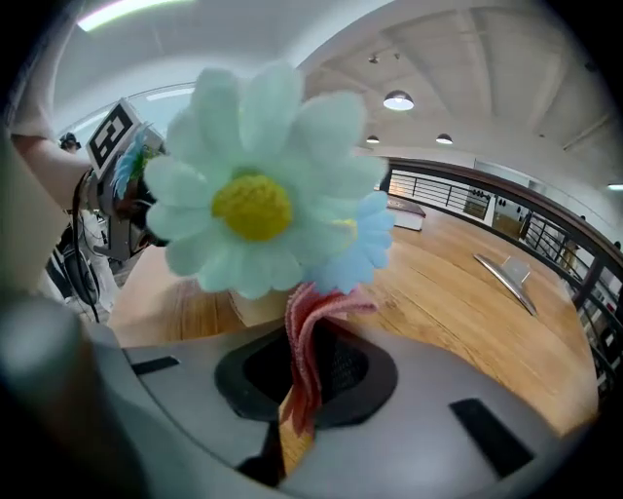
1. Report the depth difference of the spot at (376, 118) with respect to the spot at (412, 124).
1.8 feet
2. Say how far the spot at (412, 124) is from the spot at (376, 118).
4.3 feet
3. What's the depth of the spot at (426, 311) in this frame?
0.5 feet
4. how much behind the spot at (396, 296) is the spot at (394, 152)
15.1 feet
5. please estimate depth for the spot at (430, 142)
11.9 feet
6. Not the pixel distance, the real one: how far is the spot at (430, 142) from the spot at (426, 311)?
20.8 feet
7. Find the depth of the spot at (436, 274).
0.6 feet
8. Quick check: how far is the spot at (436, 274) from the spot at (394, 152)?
21.6 feet
